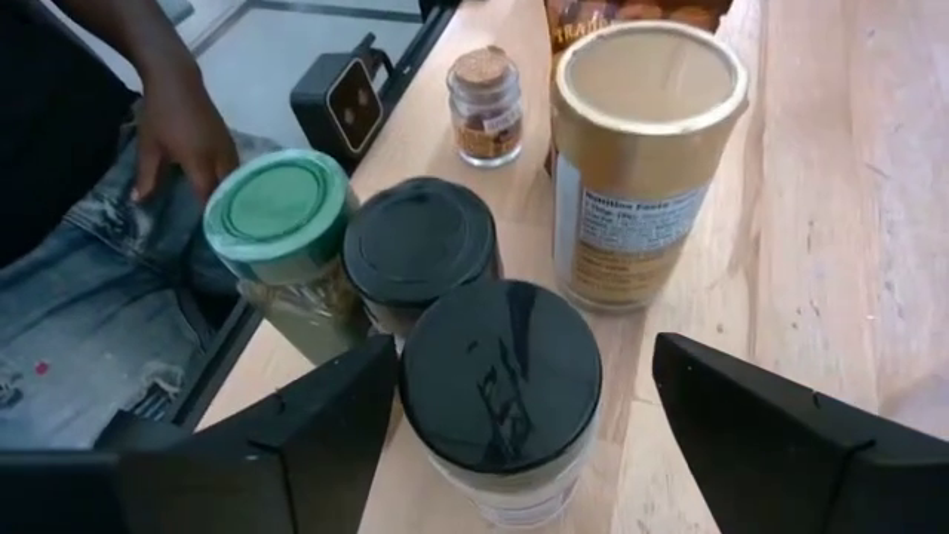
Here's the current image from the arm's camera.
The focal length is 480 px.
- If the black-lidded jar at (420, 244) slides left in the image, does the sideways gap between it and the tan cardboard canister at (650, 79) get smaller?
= no
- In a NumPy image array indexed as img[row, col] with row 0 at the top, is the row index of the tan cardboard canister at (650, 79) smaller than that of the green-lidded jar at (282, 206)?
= yes
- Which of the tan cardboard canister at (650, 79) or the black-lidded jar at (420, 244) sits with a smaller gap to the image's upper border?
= the tan cardboard canister
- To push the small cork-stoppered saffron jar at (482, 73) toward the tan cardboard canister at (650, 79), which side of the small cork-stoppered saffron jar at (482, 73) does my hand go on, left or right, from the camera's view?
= left
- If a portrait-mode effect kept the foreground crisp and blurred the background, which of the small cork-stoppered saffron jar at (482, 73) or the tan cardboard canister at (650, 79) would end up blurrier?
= the small cork-stoppered saffron jar
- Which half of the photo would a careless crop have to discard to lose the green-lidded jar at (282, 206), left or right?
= left
